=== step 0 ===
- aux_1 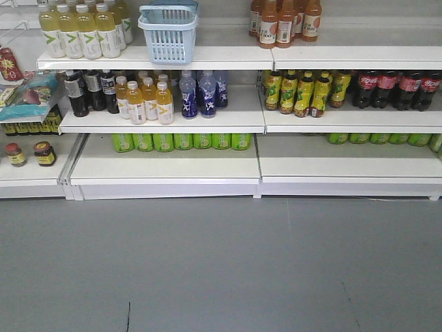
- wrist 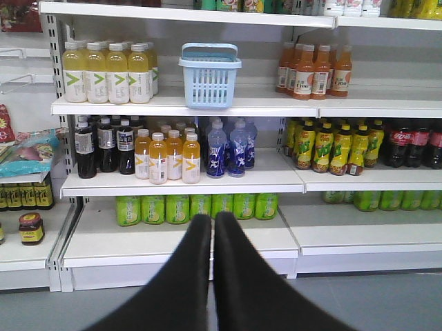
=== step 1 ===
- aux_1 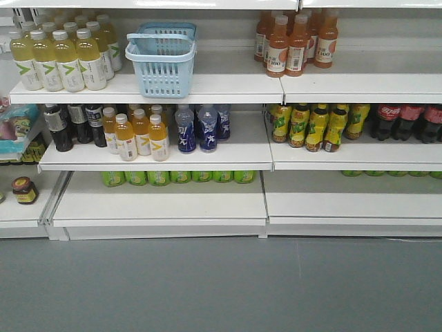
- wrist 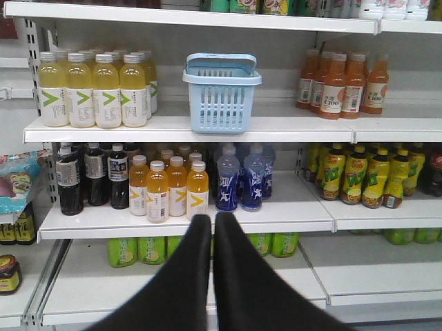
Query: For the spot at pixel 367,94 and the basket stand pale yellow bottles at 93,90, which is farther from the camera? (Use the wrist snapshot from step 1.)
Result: spot at pixel 367,94
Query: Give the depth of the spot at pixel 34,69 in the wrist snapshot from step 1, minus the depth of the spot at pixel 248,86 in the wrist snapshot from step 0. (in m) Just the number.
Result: -0.38
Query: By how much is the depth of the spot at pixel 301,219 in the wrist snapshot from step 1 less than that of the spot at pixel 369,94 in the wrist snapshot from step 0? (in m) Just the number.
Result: 0.36
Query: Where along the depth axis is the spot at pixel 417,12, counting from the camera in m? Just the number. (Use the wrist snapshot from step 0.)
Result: 1.28
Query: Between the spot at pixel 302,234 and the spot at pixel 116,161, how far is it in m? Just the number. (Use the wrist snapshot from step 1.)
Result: 0.83
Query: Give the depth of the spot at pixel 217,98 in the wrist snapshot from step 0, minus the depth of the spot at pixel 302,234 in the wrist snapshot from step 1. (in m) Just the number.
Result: -0.32
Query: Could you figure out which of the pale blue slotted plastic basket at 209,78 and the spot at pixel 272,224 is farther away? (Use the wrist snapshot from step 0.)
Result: spot at pixel 272,224
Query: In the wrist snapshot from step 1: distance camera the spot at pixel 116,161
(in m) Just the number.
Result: 1.03
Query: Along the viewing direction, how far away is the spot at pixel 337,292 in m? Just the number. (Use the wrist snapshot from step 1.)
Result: 1.13
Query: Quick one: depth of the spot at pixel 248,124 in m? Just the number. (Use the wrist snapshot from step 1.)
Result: 0.89
